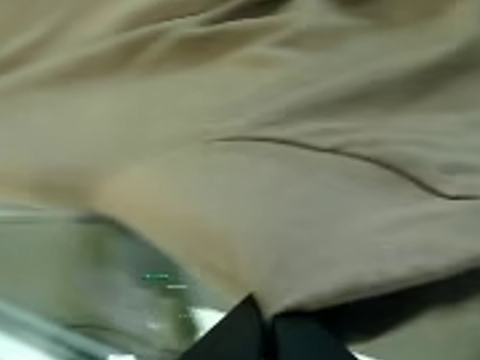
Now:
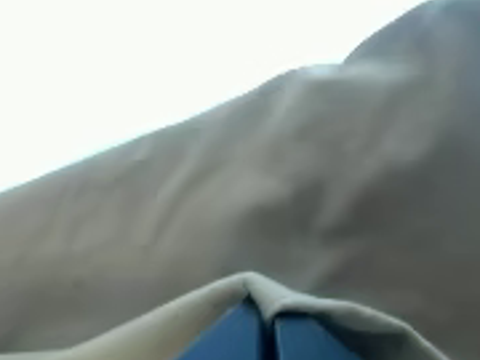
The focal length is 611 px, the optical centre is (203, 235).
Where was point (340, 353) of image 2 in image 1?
on the gripper
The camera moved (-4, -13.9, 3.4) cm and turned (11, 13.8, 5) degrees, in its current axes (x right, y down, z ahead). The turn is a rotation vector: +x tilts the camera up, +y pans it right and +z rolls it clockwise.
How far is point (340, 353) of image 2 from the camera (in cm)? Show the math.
Same point in image 1: it moves with the camera, so can't triangulate
Depth by eye ≈ 12.3 cm
